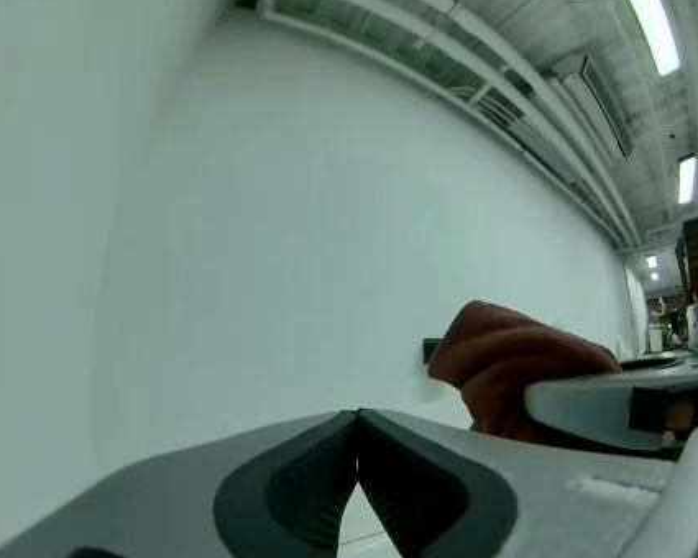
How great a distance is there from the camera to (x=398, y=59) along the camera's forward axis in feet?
4.30

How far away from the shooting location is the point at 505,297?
1170 millimetres

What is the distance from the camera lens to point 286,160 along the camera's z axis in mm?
823

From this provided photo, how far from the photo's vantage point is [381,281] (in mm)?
877

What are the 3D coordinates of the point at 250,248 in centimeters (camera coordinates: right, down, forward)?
(-29.6, -9.2, 71.7)

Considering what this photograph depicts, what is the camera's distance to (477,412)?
132mm

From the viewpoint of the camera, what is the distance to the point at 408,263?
37.09 inches

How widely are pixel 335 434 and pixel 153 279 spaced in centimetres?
73.8

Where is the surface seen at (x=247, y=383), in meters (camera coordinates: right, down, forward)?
(-0.286, 0.289, 0.635)

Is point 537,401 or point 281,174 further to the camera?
point 281,174

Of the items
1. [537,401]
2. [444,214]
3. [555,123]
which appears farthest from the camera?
[555,123]

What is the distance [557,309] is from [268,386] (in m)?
1.90

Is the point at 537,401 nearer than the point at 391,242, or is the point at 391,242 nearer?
the point at 537,401

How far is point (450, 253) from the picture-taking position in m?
1.06

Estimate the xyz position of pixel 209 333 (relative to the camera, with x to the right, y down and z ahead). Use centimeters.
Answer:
(-38.4, 14.9, 62.5)

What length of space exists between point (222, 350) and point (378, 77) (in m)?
1.48

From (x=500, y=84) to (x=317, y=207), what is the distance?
1.40 metres

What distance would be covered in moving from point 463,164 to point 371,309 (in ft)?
3.41

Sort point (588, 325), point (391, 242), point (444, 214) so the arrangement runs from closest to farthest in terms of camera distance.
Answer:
point (391, 242) < point (444, 214) < point (588, 325)

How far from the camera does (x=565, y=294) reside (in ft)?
5.10

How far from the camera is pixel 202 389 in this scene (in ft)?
1.92

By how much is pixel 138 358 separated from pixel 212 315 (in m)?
0.24

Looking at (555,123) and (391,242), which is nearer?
(391,242)
